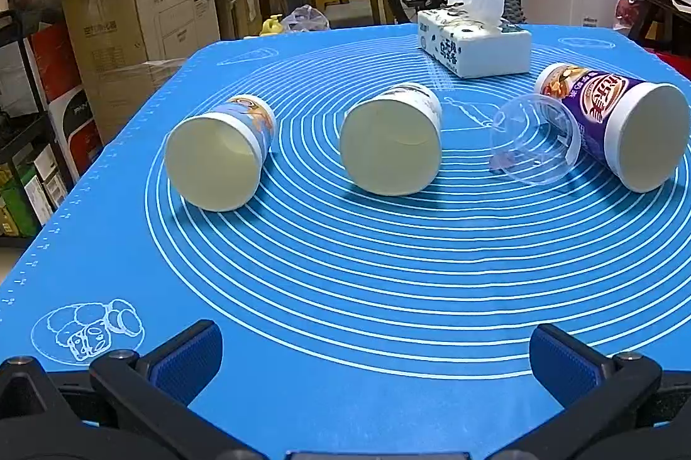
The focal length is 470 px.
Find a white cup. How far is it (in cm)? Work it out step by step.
Pixel: (392, 144)
Edge pixels: (339, 140), (440, 138)
Apparent size = √((440 − 339)² + (140 − 138)²) = 101 px
True size ≈ 6.6 cm
Depth = focal length × true size ÷ apparent size = 470 × 6.6 ÷ 101 = 30.7 cm
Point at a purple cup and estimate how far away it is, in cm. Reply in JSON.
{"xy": [620, 131], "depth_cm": 27.4}
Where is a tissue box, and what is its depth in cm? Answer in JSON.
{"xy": [476, 48], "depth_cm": 47.0}
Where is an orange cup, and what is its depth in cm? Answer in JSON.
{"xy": [221, 154], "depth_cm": 29.5}
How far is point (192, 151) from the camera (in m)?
0.294
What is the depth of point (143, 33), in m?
0.925
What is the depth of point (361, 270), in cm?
26.3
